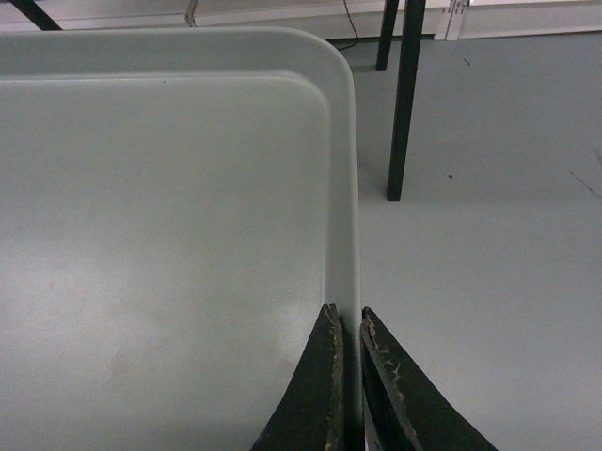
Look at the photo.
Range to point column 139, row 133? Approximately 14.3 cm.
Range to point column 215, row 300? Approximately 11.0 cm.
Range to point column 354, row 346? Approximately 8.8 cm.
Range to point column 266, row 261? Approximately 11.6 cm.
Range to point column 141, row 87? Approximately 15.3 cm.
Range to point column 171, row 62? Approximately 15.0 cm.
